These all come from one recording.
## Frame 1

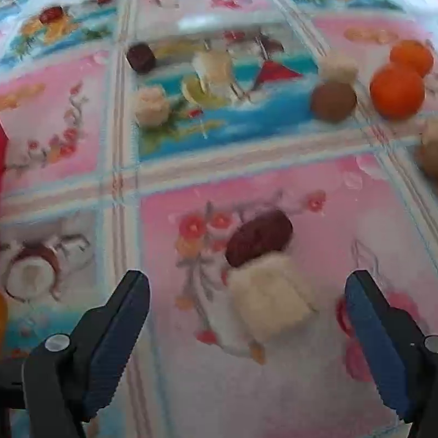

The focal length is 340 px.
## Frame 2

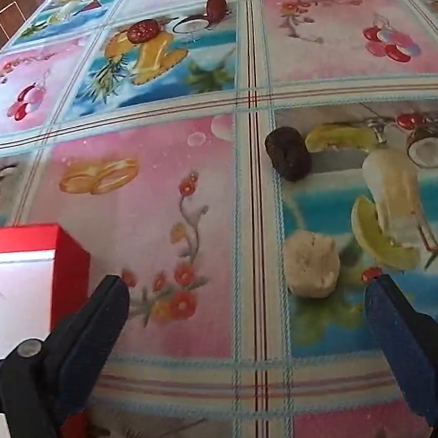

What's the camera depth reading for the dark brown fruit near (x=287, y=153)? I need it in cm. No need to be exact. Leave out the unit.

15

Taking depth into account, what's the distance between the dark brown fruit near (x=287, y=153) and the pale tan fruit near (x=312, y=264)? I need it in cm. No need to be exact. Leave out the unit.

5

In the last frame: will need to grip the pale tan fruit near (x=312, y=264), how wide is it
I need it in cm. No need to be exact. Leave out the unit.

2

